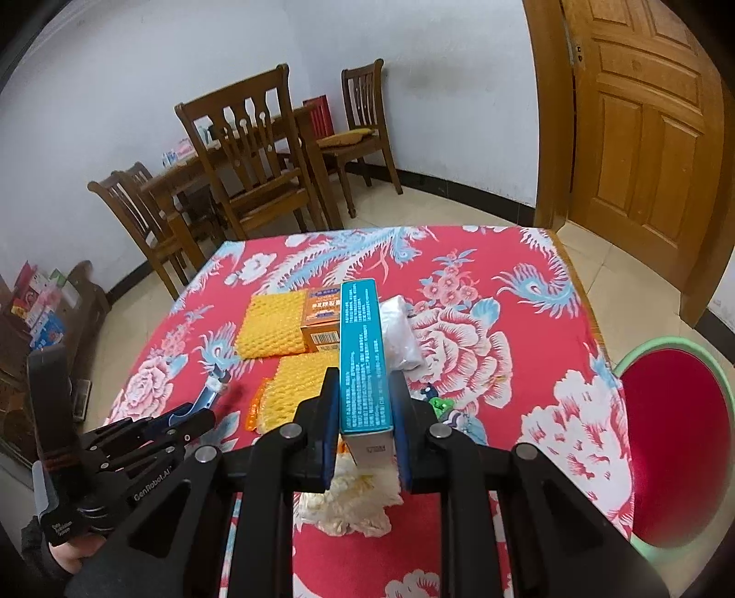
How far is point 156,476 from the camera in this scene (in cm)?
10.4

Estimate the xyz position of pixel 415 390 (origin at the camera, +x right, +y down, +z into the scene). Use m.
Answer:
(0.039, 0.067, 0.212)

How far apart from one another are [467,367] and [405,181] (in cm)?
183.8

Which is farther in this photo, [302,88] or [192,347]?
[302,88]

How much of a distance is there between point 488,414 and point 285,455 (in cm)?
16.6

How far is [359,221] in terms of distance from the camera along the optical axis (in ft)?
5.306

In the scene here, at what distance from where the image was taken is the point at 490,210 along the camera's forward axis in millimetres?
1380

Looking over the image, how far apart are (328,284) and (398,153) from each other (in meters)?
1.697

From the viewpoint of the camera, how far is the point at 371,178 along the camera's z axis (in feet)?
6.793

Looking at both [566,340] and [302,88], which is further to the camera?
[302,88]

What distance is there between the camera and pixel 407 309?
27.7 centimetres

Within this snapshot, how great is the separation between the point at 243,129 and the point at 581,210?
1.579m

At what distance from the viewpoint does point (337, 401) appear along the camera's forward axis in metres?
0.102

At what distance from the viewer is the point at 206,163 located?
0.786 m

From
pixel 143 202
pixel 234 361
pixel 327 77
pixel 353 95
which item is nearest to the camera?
pixel 234 361

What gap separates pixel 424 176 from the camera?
1646 millimetres

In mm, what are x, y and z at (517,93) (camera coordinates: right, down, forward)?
(652, -905, 820)
